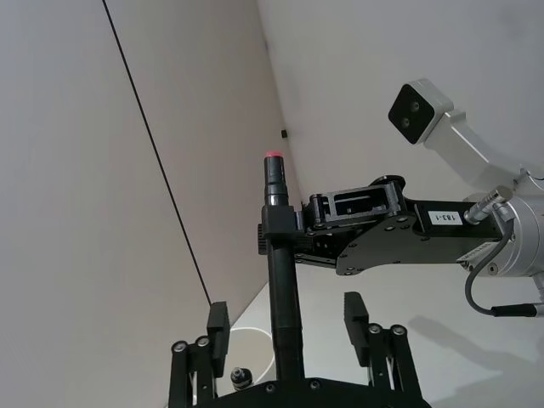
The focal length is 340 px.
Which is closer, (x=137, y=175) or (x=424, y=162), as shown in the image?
(x=137, y=175)

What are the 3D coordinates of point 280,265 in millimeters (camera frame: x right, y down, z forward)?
(4, 34, 172)

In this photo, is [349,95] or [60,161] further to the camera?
[349,95]

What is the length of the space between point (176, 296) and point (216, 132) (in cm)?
27.3

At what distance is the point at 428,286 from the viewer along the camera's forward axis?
0.557 m

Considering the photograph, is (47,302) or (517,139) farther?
(517,139)

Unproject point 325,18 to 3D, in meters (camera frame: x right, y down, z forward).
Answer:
(0.107, -0.367, 0.675)

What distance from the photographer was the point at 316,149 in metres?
0.780

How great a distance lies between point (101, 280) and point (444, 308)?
0.466 meters

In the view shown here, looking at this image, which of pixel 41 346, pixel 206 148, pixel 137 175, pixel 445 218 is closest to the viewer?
pixel 445 218

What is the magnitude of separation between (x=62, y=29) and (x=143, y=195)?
0.198 meters

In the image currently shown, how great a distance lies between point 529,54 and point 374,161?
1.040 ft

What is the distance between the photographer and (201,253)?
0.504 meters

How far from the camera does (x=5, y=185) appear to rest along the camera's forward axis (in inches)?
11.45

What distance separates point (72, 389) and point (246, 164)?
0.430 metres

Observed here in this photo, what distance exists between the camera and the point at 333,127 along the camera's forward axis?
29.27 inches

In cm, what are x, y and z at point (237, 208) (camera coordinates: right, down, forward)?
(-6.4, 1.7, 60.1)

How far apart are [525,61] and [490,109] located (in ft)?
0.289

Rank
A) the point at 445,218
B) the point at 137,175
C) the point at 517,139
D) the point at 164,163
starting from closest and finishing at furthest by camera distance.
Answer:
the point at 445,218 → the point at 137,175 → the point at 164,163 → the point at 517,139

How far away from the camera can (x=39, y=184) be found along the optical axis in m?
0.315

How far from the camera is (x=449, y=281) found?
0.562 meters

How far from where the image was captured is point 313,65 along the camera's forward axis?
2.352ft

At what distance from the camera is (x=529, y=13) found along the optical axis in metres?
0.542
